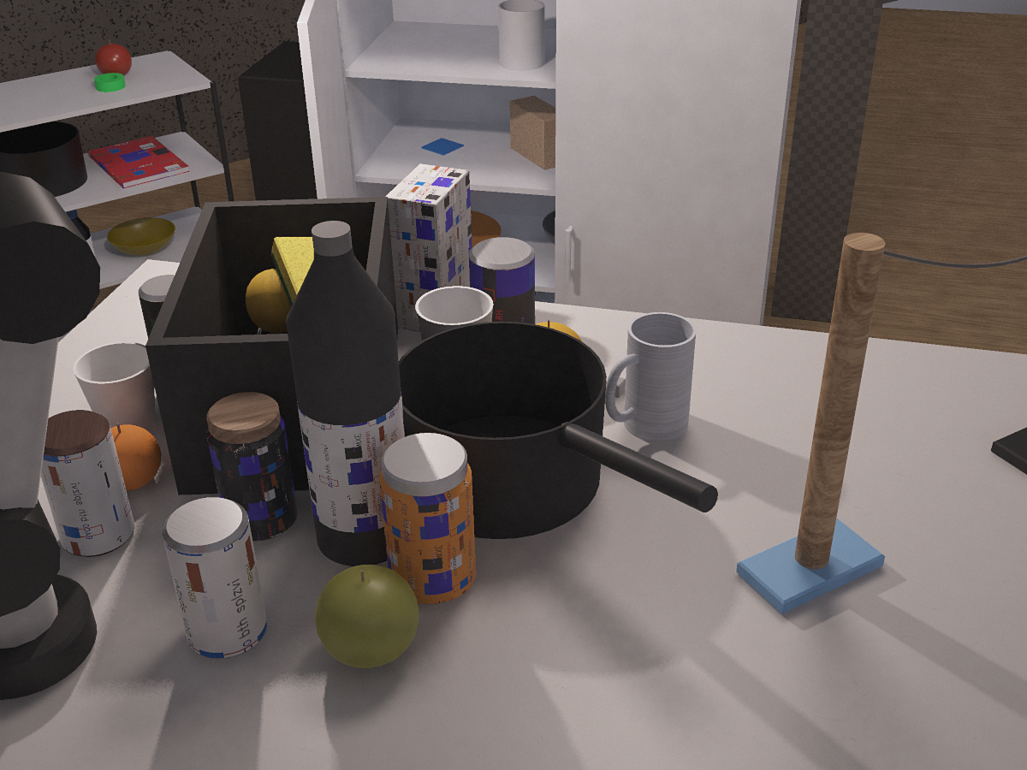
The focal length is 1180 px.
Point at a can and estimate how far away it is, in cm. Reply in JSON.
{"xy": [505, 277], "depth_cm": 129.7}
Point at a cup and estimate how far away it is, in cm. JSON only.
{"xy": [121, 393], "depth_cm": 118.0}
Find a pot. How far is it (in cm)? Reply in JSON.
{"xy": [525, 399], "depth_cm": 122.2}
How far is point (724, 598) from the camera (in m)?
1.012
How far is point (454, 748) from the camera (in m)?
0.884
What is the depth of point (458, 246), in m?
1.372
